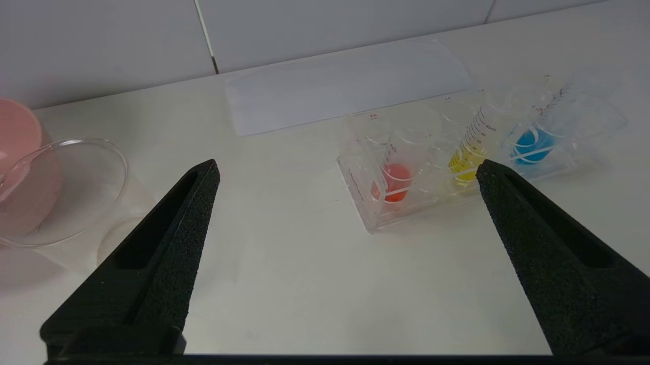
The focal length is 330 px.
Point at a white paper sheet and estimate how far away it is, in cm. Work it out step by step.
Position in the image: (307, 90)
Edge pixels: (229, 106), (456, 58)
Size in the image = sqrt((456 - 229)**2 + (106 - 58)**2) = 232 px
Actual size ~ 30.0 cm
Depth = focal length * actual size / size in the image = 330 * 30.0 / 232 = 42.7 cm
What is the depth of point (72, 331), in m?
0.06
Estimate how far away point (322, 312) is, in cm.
26.5
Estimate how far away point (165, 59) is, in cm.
38.0
